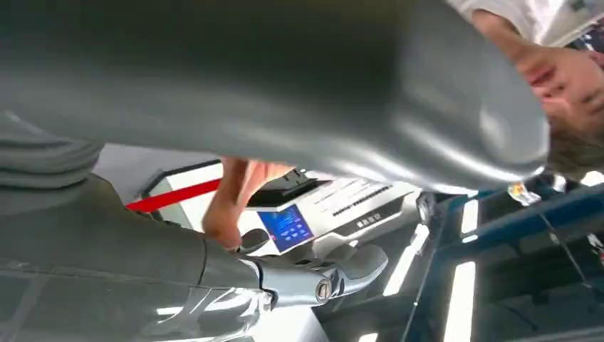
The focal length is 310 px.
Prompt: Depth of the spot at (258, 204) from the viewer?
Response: 50.4 in.

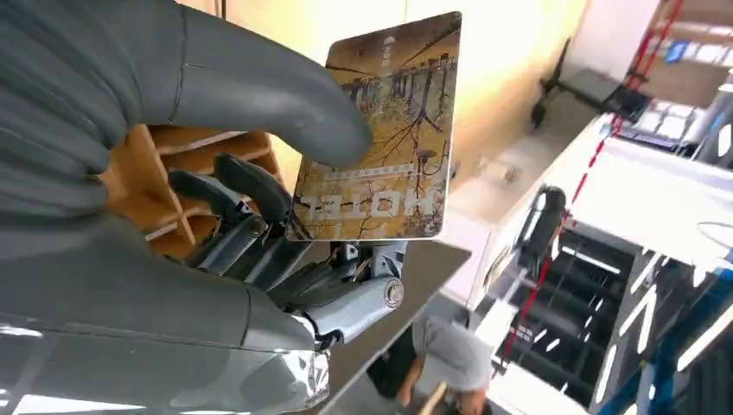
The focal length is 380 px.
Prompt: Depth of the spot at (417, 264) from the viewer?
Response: 21.0 in.

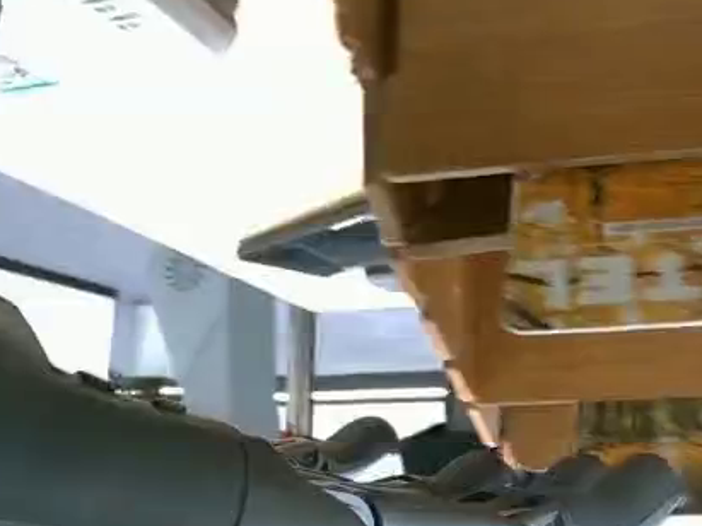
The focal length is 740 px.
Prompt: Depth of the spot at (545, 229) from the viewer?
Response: 4.9 in.

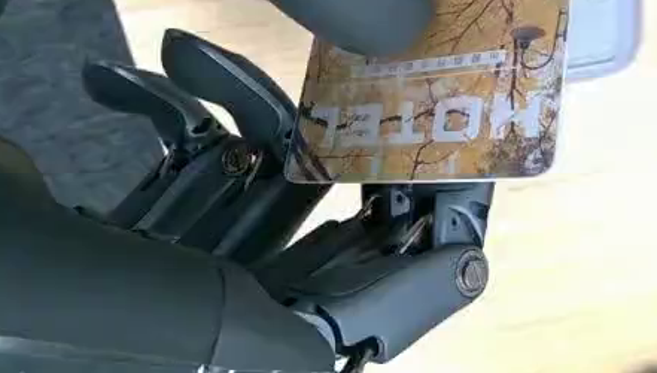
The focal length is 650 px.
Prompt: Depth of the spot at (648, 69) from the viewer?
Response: 9.0 in.

